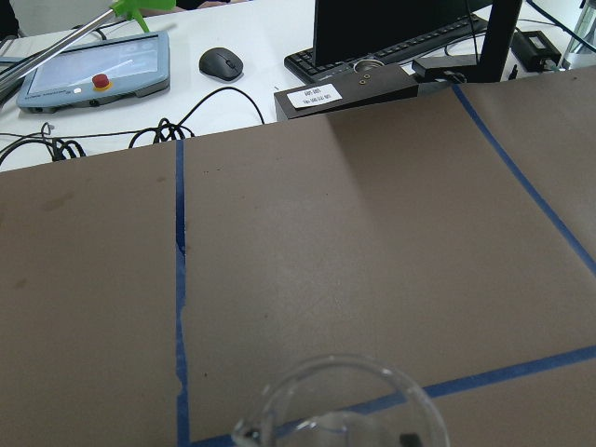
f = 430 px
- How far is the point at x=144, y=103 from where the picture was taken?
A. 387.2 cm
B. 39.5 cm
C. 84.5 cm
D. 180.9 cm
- C. 84.5 cm
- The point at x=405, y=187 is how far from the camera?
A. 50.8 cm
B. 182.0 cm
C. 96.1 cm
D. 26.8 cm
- A. 50.8 cm
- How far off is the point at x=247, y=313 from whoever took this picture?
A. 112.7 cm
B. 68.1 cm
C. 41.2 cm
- C. 41.2 cm
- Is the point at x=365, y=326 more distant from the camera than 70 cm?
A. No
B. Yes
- A. No
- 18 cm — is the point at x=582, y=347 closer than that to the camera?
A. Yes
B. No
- B. No
